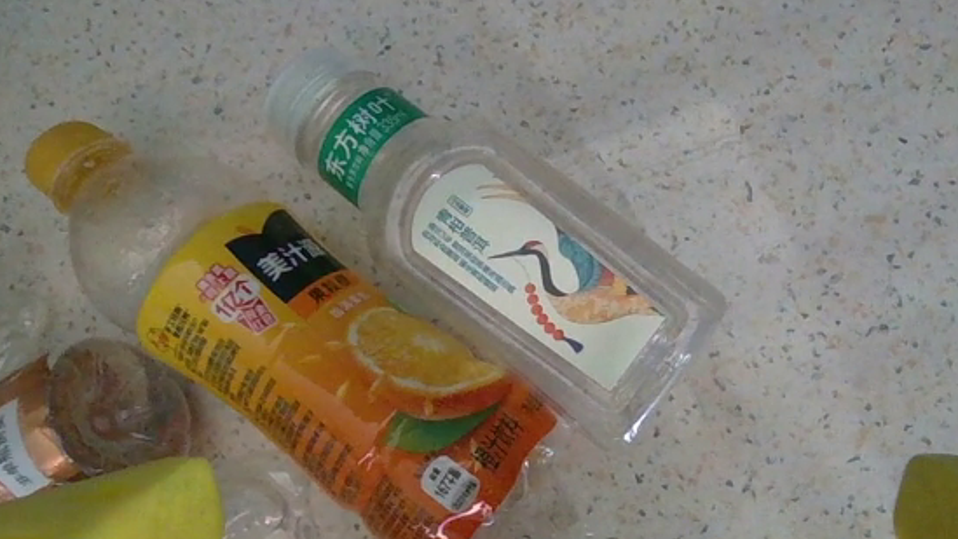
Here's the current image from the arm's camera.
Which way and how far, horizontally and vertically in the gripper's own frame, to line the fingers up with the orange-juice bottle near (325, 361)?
2.6 inches left; 1.8 inches down
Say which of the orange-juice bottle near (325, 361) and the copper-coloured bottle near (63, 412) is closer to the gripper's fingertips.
the orange-juice bottle
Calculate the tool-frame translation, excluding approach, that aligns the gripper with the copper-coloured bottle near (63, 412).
5.8 inches left; 2.6 inches down
